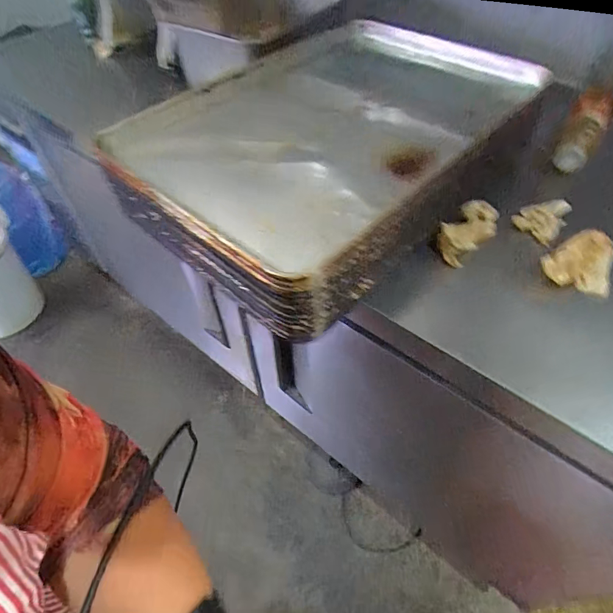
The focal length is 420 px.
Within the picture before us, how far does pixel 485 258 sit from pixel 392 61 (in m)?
0.441

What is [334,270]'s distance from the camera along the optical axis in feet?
1.403

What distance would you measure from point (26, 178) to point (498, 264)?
150.4 centimetres

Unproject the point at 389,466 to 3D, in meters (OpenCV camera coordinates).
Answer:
(0.213, 0.410, 1.081)

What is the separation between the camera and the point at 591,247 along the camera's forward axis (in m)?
0.576

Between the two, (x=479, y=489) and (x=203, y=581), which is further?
(x=479, y=489)

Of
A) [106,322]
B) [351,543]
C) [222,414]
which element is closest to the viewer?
[351,543]

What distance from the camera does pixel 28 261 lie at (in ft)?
5.074

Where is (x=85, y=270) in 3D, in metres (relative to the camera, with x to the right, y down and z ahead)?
(-0.823, -0.133, 1.571)

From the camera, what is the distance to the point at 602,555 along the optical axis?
905mm

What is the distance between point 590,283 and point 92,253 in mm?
1459

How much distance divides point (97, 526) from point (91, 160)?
0.785 m

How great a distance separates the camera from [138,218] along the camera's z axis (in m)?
0.579

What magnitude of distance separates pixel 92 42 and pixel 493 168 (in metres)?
0.988

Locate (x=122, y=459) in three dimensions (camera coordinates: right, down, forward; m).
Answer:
(-0.135, 0.112, 0.309)

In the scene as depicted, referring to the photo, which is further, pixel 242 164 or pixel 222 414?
pixel 222 414

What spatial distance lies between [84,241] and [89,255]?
6.3 centimetres

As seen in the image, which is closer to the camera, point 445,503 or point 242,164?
point 242,164

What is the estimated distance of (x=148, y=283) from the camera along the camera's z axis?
4.040ft

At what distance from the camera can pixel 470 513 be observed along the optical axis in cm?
103.1

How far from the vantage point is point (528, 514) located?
3.224 feet

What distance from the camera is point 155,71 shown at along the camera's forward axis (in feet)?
3.120

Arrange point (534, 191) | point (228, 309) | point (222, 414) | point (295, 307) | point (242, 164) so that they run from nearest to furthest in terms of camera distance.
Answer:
point (295, 307)
point (242, 164)
point (534, 191)
point (228, 309)
point (222, 414)
